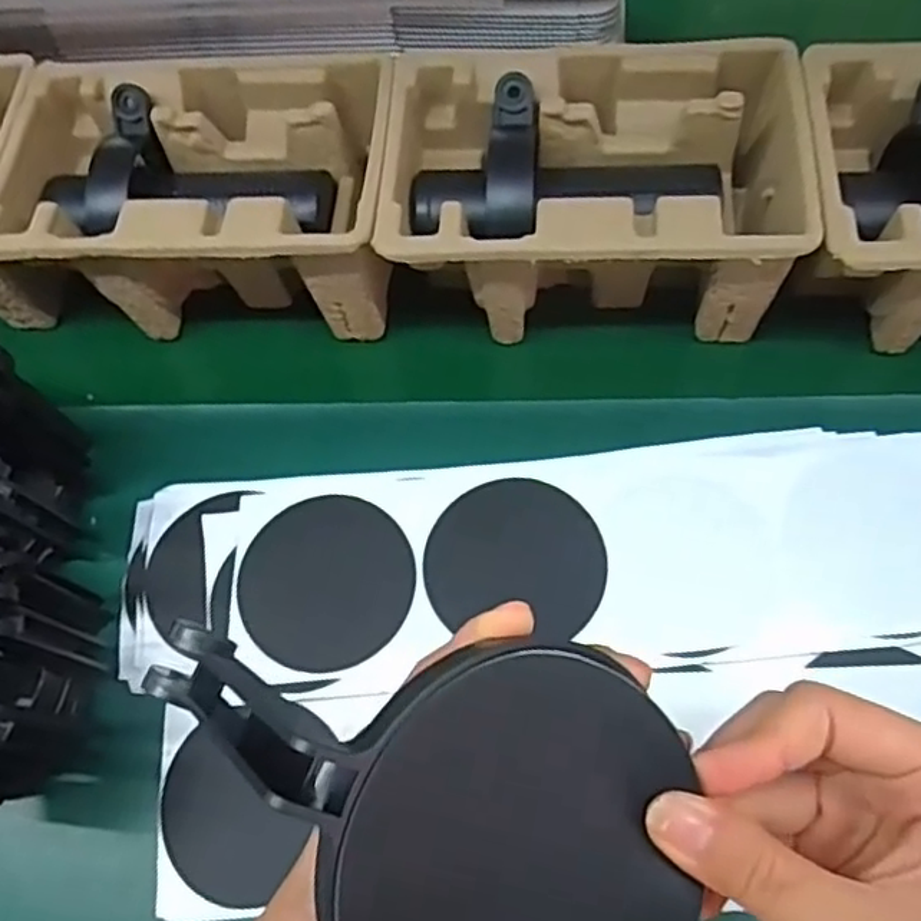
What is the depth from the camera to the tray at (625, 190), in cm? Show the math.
Opposite edges: (378, 196), (818, 196)
Physical span parallel to the image plane ≈ 25.6 cm
Span in the image = 818 - 378 = 440 px
Focal length ≈ 820 px
Distance = focal length × physical span / span in the image = 820 × 25.6 / 440 = 47.7 cm
